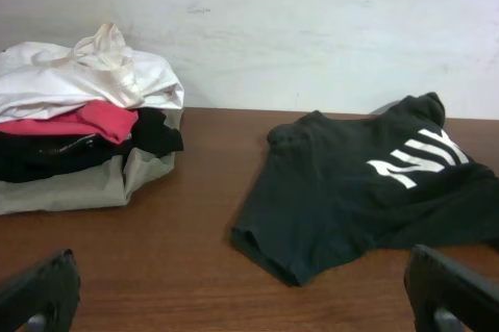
> How far am I from the black T-shirt at pixel (x=370, y=184), measured at the fingertips? Give it in cm. Round it. Leave out the unit.
36
